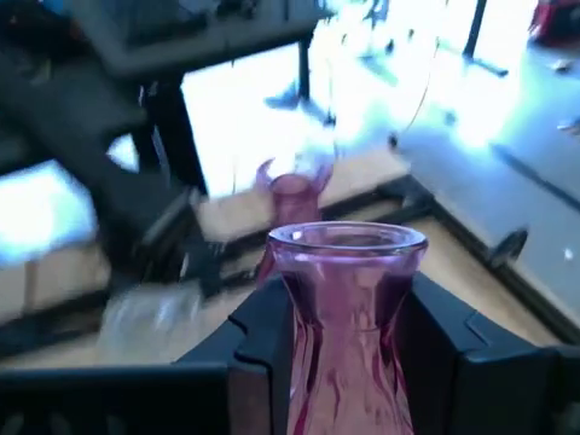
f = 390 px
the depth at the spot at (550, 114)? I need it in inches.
91.3
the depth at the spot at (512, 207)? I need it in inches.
70.0
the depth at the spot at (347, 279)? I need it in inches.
3.4
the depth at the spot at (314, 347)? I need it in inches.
3.5
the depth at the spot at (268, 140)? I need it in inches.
90.3
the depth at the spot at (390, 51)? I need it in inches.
122.9
